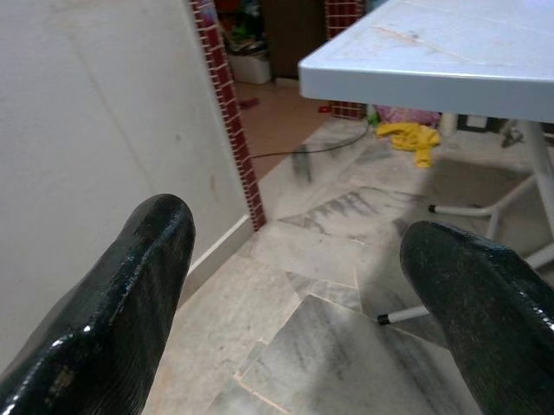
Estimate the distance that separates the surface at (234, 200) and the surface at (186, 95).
0.380 m
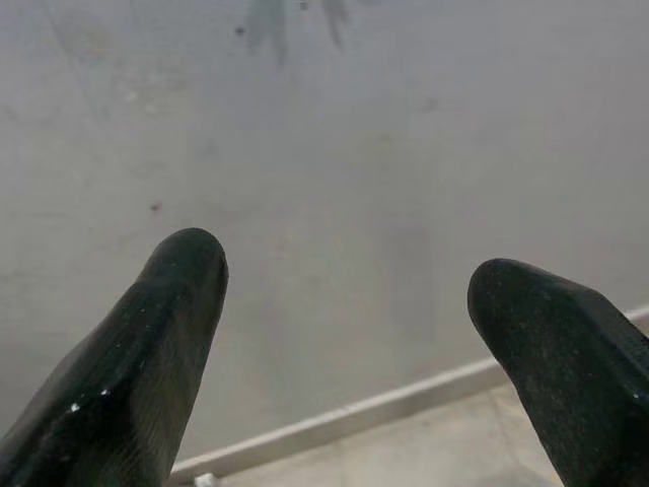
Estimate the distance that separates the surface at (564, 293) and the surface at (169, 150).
0.528 m
